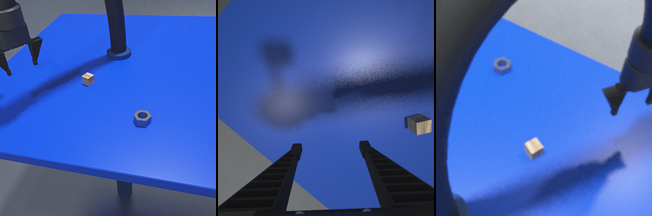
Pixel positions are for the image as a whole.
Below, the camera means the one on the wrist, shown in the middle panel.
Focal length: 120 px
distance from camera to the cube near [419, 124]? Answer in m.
The camera is 0.214 m from the cube near [419, 124].
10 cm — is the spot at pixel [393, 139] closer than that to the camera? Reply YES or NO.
NO
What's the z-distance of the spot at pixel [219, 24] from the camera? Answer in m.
0.189 m or so.
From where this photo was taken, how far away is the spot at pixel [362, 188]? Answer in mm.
It's 308 mm away.
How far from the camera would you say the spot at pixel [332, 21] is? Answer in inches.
Somewhere near 7.3 in.
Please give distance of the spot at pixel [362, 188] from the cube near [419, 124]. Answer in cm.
Around 21.7 cm.
